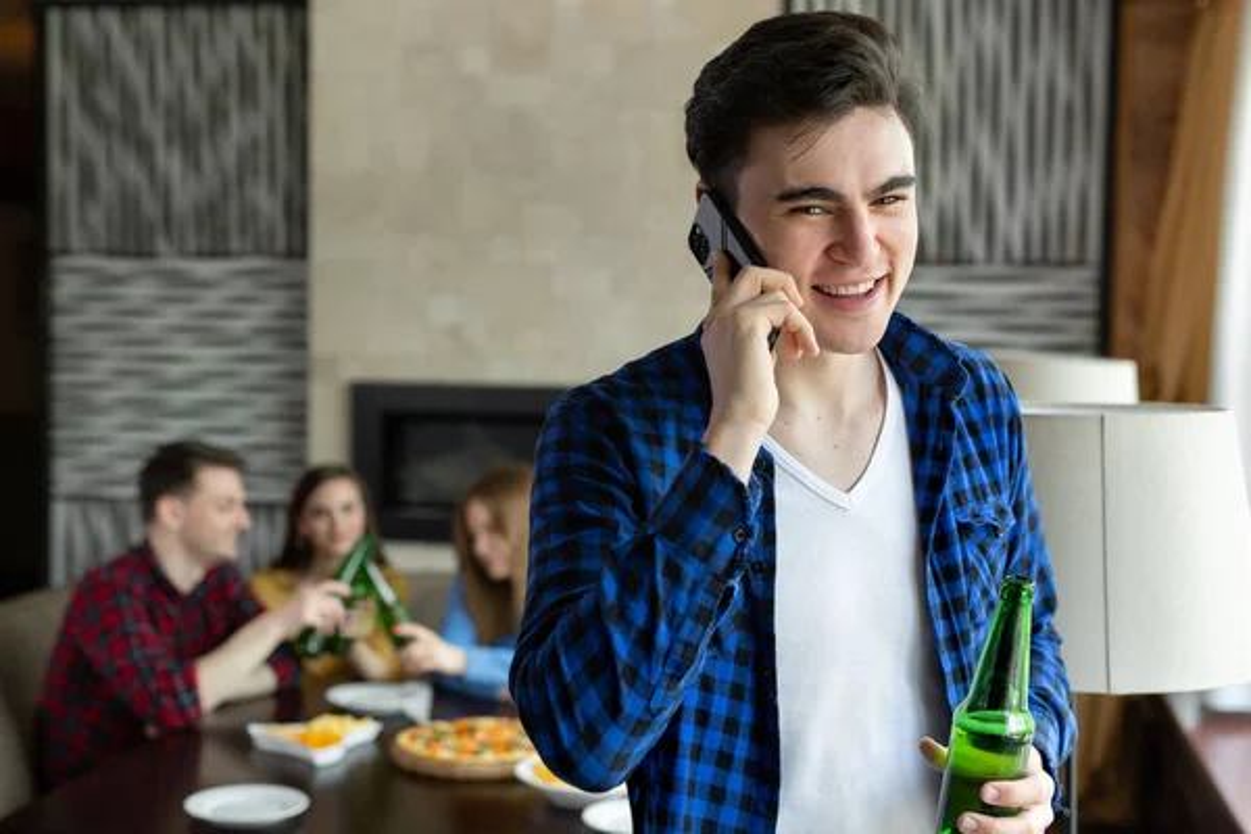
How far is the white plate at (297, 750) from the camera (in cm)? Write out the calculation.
Opposite edges: (247, 733), (381, 729)
Physical span ≈ 23.1 cm
Span in the image = √((381 - 247)² + (733 - 729)²) = 134 px
Focal length ≈ 1470 px
Depth = focal length × physical span / span in the image = 1470 × 23.1 / 134 = 253.4 cm
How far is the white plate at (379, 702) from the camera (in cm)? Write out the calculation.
Opposite edges: (325, 699), (433, 699)
Physical span ≈ 21.6 cm
Span in the image = 433 - 325 = 108 px
Depth = focal length × physical span / span in the image = 1470 × 21.6 / 108 = 294.0 cm
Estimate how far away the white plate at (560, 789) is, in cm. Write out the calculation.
Opposite edges: (519, 761), (623, 797)
Physical span ≈ 17.1 cm
Span in the image = √((623 - 519)² + (797 - 761)²) = 110 px
Depth = focal length × physical span / span in the image = 1470 × 17.1 / 110 = 228.5 cm
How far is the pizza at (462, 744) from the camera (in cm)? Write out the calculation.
Opposite edges: (389, 749), (534, 749)
Physical span ≈ 24.5 cm
Span in the image = 534 - 389 = 145 px
Depth = focal length × physical span / span in the image = 1470 × 24.5 / 145 = 248.4 cm
